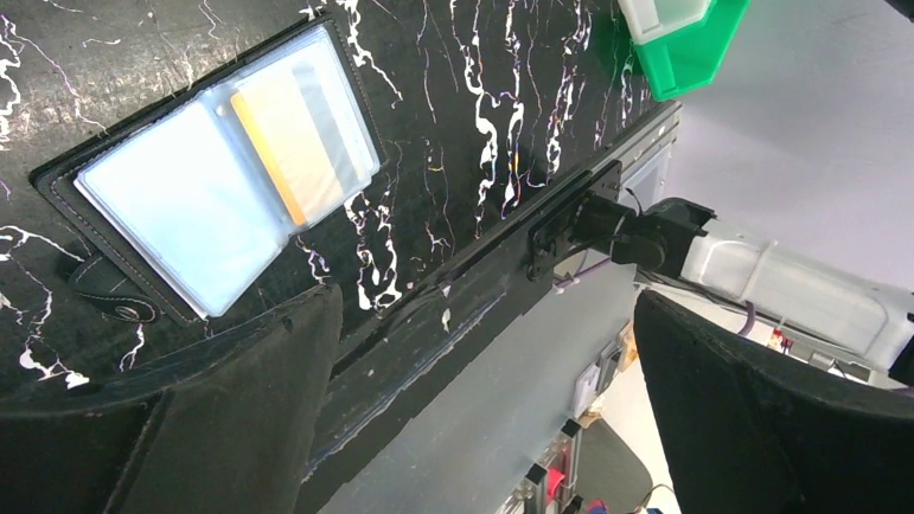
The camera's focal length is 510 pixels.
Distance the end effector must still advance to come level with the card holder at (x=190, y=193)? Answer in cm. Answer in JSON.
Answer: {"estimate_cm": 8.6}
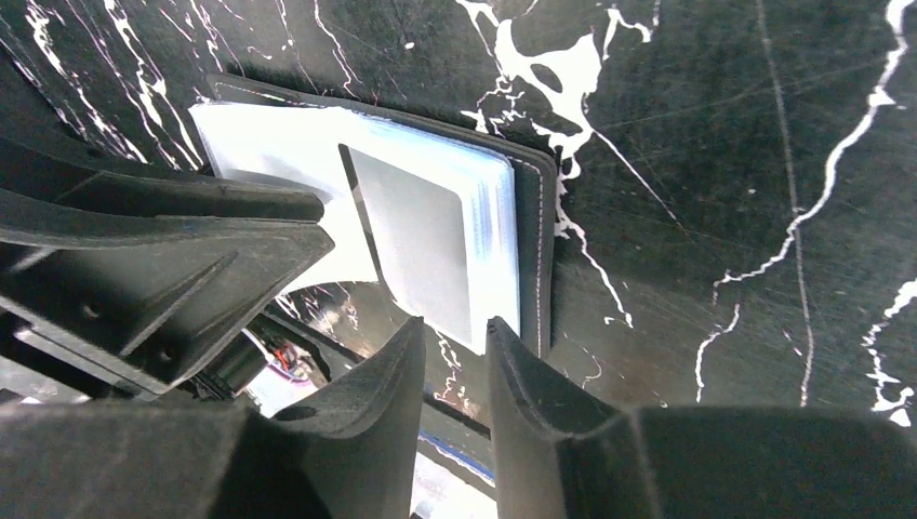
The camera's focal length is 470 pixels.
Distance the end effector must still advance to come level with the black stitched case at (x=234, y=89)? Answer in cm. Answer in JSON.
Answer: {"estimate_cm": 10.1}
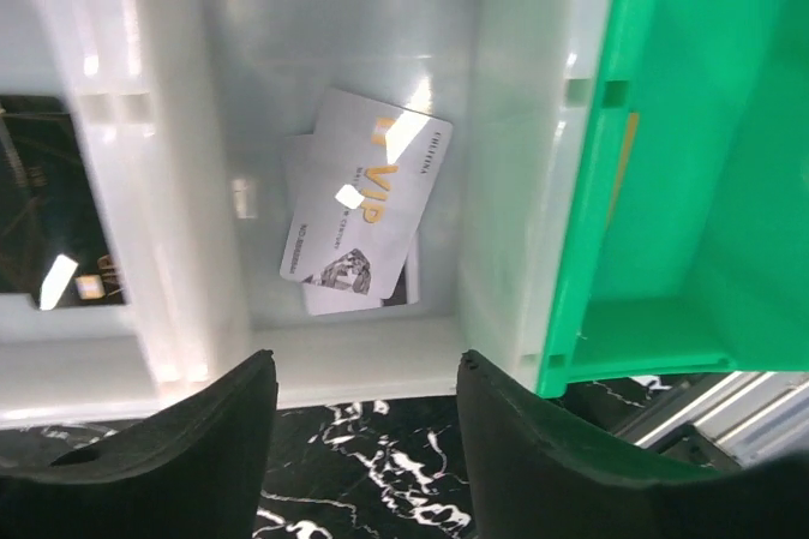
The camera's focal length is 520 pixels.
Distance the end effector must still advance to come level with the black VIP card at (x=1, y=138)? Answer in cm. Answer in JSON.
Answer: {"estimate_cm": 9.1}
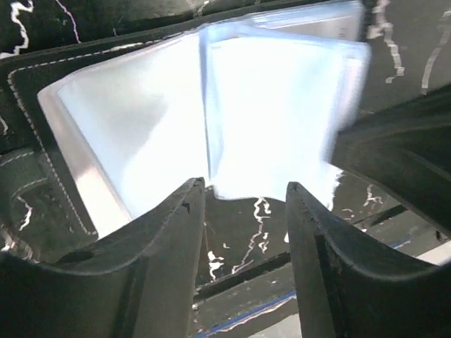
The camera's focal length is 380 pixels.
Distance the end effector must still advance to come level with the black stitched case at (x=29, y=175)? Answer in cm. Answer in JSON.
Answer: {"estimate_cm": 1.1}
